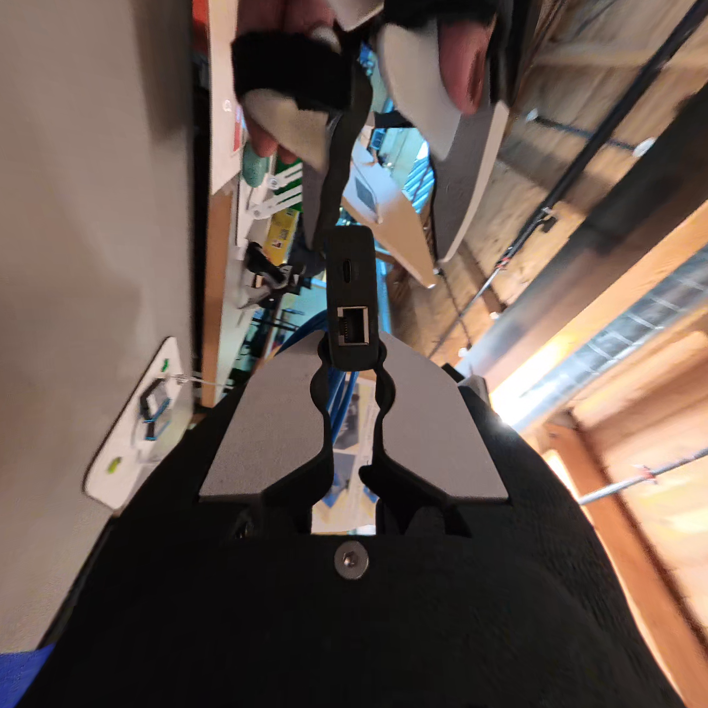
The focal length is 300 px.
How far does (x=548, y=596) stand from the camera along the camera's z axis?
0.046 metres

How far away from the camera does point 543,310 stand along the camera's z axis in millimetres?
2138

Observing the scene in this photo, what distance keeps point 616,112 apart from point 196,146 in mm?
3655

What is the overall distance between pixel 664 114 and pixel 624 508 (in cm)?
327.2

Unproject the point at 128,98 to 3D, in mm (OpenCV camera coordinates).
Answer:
(-179, -203, 236)

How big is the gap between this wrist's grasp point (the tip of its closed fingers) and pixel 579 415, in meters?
3.193

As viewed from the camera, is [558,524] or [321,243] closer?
[558,524]

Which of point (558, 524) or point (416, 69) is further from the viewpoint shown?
point (416, 69)

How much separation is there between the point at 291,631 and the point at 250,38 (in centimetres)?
19.0

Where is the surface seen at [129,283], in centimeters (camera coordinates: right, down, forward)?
(-23.3, -7.3, 30.9)

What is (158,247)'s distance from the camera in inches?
13.69

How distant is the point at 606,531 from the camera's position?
6.236 ft

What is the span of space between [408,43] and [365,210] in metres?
0.339

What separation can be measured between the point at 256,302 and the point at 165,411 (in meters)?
0.319

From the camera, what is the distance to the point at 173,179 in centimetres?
34.0

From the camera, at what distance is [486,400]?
2.296 ft

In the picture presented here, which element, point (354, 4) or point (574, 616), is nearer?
point (574, 616)

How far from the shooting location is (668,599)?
1.713 m

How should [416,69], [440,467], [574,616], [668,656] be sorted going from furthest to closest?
1. [668,656]
2. [416,69]
3. [440,467]
4. [574,616]

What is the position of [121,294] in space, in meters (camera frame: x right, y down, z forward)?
(-0.234, -0.060, 0.298)

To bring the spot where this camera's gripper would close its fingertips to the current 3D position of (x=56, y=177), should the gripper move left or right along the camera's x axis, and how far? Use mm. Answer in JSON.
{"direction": "left", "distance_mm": 192}

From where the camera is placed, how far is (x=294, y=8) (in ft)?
0.406

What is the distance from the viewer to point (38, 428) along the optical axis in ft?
0.778

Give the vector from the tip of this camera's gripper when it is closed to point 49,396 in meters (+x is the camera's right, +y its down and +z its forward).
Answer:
(-0.245, 0.042, 0.096)

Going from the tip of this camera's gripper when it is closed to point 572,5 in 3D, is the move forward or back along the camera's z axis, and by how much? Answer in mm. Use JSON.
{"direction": "forward", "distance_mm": 3692}

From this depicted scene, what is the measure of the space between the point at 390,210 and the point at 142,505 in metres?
0.534

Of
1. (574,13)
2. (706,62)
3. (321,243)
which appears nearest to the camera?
(321,243)
